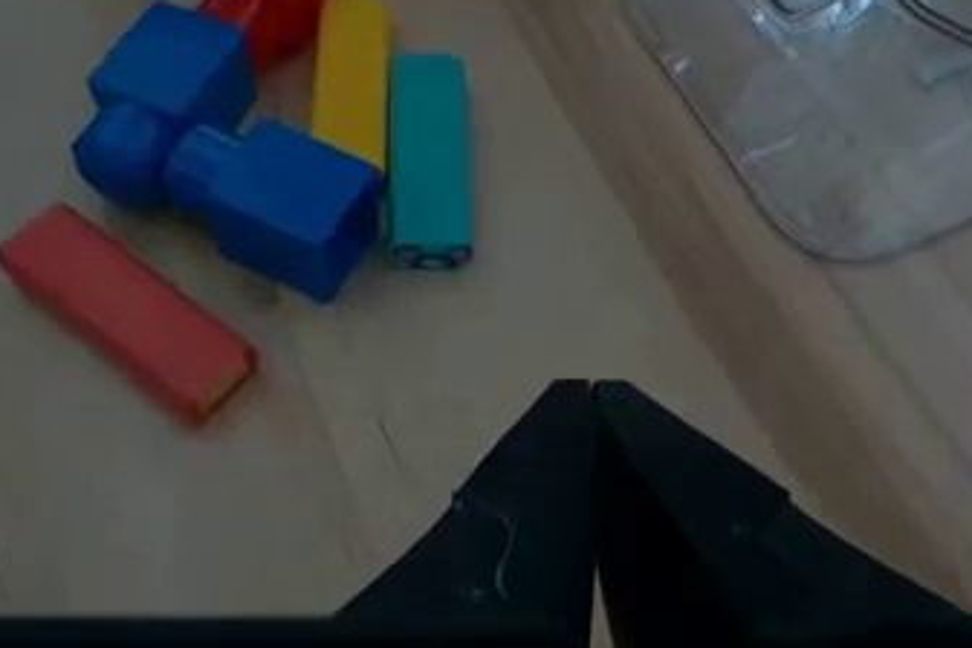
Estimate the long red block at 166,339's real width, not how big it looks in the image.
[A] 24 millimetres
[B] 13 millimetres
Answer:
A
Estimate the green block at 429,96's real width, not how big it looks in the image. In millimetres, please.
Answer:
25 millimetres
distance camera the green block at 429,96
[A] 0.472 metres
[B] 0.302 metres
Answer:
B
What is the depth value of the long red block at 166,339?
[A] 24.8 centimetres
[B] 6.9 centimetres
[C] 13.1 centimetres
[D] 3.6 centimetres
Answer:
A
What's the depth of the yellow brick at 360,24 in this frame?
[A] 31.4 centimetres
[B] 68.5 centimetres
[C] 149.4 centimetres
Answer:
A
